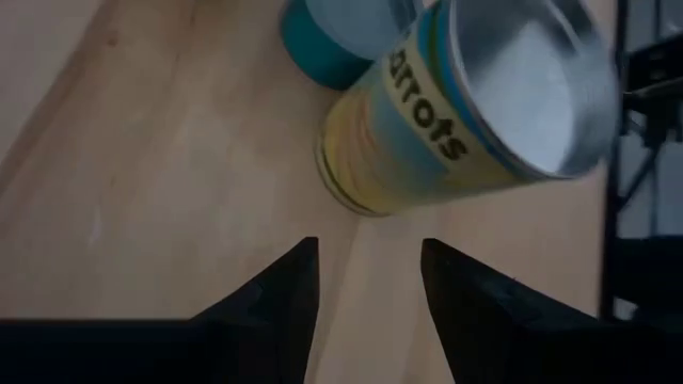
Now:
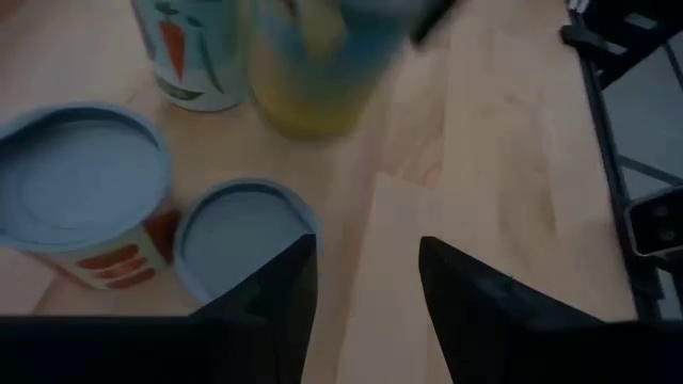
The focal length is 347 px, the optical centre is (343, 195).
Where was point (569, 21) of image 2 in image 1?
out of view
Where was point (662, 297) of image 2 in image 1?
[628, 130]
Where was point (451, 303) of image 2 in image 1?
on the gripper
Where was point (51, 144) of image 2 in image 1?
out of view
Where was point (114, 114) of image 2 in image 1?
out of view
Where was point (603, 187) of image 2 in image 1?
[610, 39]
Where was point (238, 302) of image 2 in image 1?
on the gripper
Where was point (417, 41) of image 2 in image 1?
moved
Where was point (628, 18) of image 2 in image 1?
out of view
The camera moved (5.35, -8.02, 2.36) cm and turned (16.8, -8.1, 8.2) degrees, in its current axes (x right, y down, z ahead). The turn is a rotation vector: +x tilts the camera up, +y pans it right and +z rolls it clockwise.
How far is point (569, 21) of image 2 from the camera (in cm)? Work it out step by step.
Match in image 1: out of view, so can't triangulate
Depth ~ 40.7 cm
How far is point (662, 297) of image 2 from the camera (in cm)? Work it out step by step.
Match in image 1: (628, 130)
Lens distortion: small
With the camera's turn undone = (628, 130) rotated by (-16.8, 8.1, -8.2) degrees = (703, 183)
Parallax in y = 183 - 297 = -114 px
Pixels from centre = 183 - 195 = -12 px
Depth = (focal length * move down - pixels from centre * move ahead) / parallax = (347 * (-8.02) - (-12) * 2.36) / (-114) = (-2782.94 - (-28.32)) / (-114) = -2754.62 / (-114) = 24.2 cm
